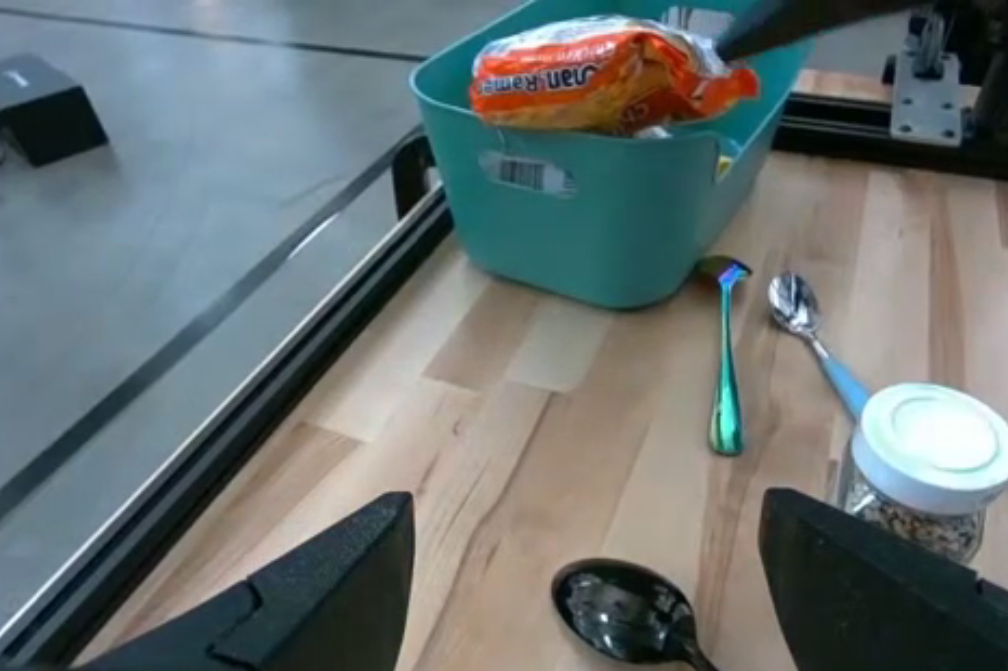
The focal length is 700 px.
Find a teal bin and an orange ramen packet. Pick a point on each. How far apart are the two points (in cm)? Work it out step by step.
Teal bin: at (587, 161), depth ≈ 35.1 cm
Orange ramen packet: at (606, 79), depth ≈ 30.7 cm
Gap in the image plane ≈ 2.2 cm
Depth gap = 35.1 - 30.7 = 4.4 cm
Straight-line distance = sqrt(gap in the image plane^2 + depth gap^2) = sqrt(2.2^2 + 4.4^2) = 4.9 cm
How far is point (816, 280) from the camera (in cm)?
44.7
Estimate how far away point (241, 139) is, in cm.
260.2
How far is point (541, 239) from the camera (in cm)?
40.7
